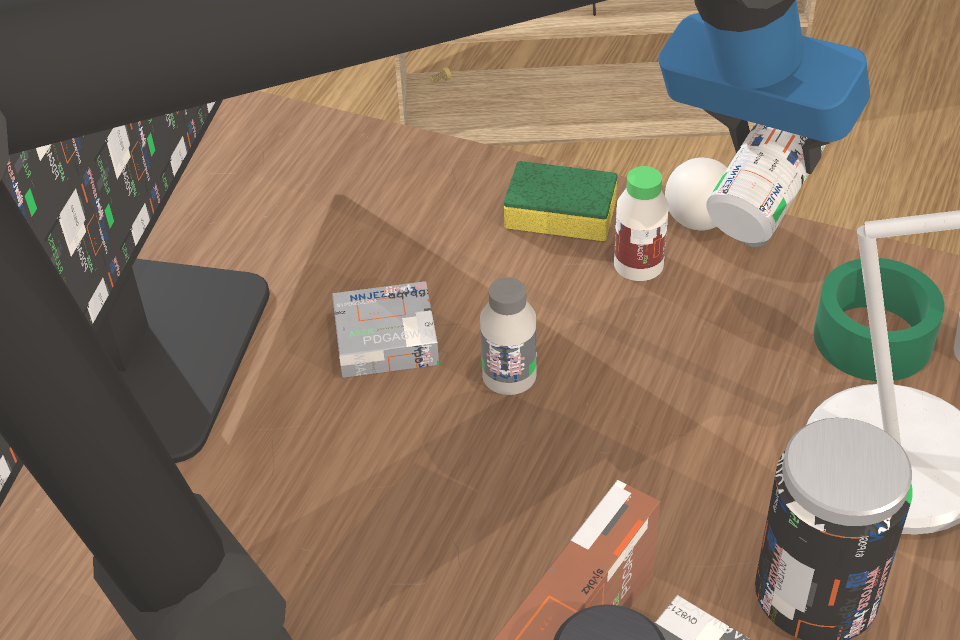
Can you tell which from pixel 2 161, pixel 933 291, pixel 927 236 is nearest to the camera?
pixel 2 161

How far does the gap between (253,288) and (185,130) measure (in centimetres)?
15.1

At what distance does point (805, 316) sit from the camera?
1.228 meters

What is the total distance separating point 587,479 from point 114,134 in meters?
0.457

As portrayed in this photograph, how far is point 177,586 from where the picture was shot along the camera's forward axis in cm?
82.7

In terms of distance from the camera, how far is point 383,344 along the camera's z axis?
3.872 ft

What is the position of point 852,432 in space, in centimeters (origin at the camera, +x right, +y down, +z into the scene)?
(24.8, 7.5, 93.8)

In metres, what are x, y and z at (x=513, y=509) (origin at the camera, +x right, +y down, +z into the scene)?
(0.026, 0.147, 1.091)

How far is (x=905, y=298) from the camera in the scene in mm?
1208

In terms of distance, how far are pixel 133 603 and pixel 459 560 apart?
289mm

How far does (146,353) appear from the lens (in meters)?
1.207

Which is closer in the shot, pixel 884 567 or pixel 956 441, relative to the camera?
pixel 884 567

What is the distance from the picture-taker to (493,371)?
3.805ft

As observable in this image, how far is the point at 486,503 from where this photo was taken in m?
1.096

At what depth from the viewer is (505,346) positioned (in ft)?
3.717

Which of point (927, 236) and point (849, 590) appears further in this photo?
point (927, 236)

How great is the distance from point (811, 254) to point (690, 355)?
17.4cm
